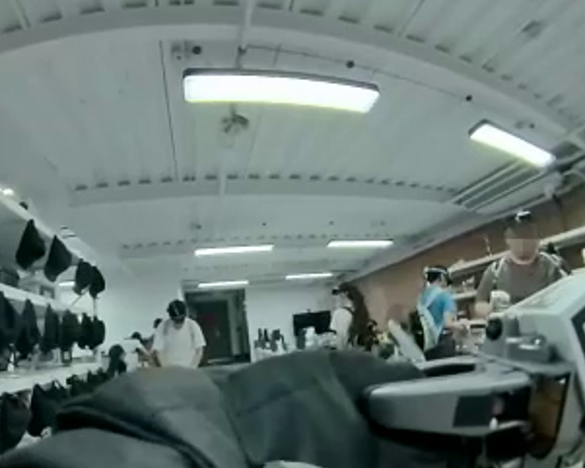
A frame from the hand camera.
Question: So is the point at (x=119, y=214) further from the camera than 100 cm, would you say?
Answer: Yes.

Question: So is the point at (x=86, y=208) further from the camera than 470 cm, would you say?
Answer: No.

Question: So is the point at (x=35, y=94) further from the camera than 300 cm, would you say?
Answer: No.

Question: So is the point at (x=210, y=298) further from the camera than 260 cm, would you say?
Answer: Yes.

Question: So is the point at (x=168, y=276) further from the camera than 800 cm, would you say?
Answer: No.

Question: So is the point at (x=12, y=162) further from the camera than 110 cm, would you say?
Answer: Yes.

